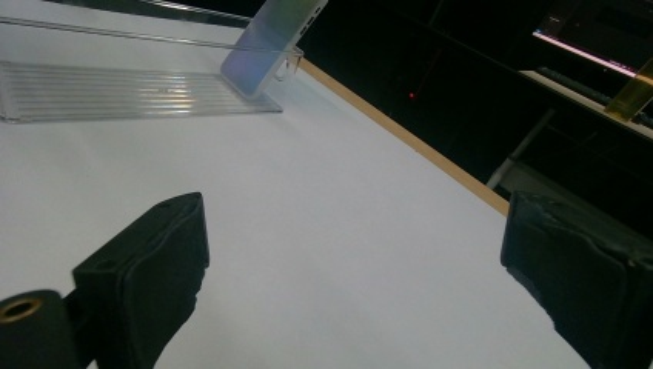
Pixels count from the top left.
**What is the distance between the spot at [251, 91] and the spot at [646, 232], measured point to point?
A: 1029 mm
B: 1875 mm**
B

**Give me the depth of the spot at [271, 332].
A: 87 mm
B: 389 mm
C: 184 mm**
C

**I'd like the distance from the camera to the spot at [646, 232].
A: 2782 mm
B: 773 mm
C: 1467 mm
D: 5278 mm**
C

**Give the depth of the spot at [68, 166] relative to the camera.
A: 1036 mm
B: 222 mm
C: 479 mm**
B

**i need the depth for the spot at [553, 303]
A: 75 mm
B: 119 mm**
A

**From the camera, how far is the spot at [167, 17]?
A: 90 mm
B: 180 mm
C: 363 mm
D: 45 mm**
C

**What's the distance to the spot at [579, 160] from the camera position?
A: 1533 mm
B: 1042 mm**
A

**Measure the straight-line distance from the spot at [553, 303] to the spot at [167, 17].
A: 420 mm
B: 612 mm**
A

